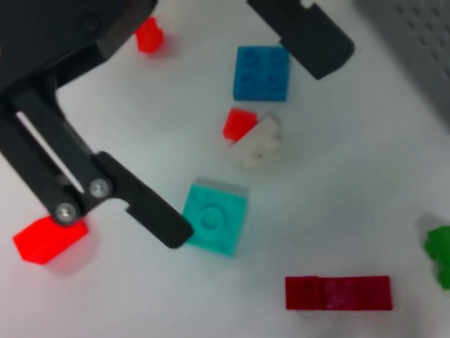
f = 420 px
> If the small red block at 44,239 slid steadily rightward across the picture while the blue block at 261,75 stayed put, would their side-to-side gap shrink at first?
yes
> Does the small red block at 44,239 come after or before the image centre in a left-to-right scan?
before
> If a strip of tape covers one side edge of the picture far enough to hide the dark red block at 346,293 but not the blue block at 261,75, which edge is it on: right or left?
right
